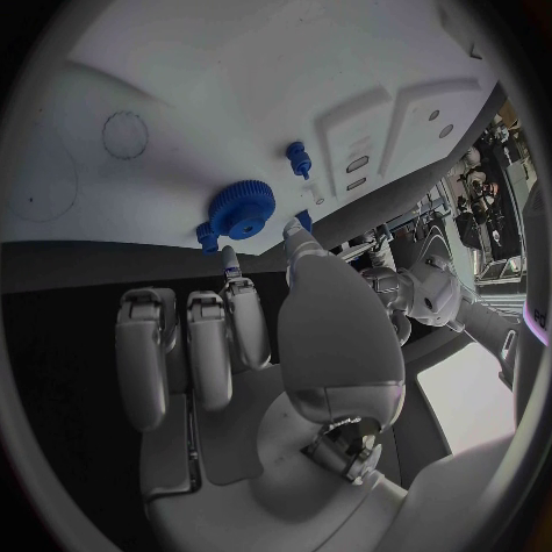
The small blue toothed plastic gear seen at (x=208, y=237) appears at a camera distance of 135 mm.
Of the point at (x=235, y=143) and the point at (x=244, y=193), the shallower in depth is the point at (x=235, y=143).
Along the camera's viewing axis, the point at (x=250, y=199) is 113 mm out.
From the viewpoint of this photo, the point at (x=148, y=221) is 94 mm away.
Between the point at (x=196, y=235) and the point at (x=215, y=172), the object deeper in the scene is the point at (x=196, y=235).
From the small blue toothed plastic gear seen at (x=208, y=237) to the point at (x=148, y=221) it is 55 mm.
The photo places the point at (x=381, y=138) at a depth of 95 mm.
